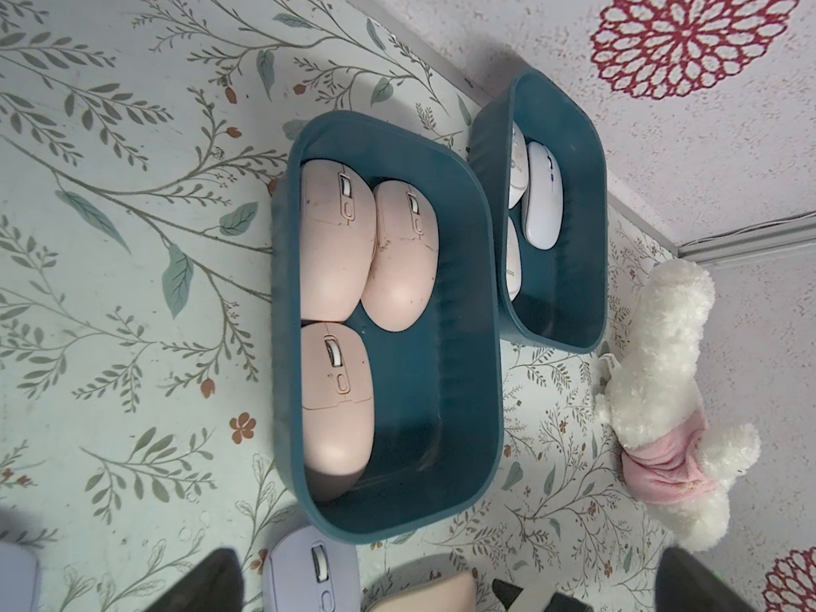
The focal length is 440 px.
Tell me the along-axis distance from the gripper's tips to the white mouse seen at (544, 200). No need to be exact. Answer in a sentence.
The forward distance from the fingertips along the gripper's pointing direction to the white mouse seen at (544, 200) is 421 mm.
How far should the hand move laterally to line up with the white mouse seen at (544, 200)? No need to be exact. Answer in a sentence.
The side-to-side move that centers the gripper on the white mouse seen at (544, 200) is 97 mm right.
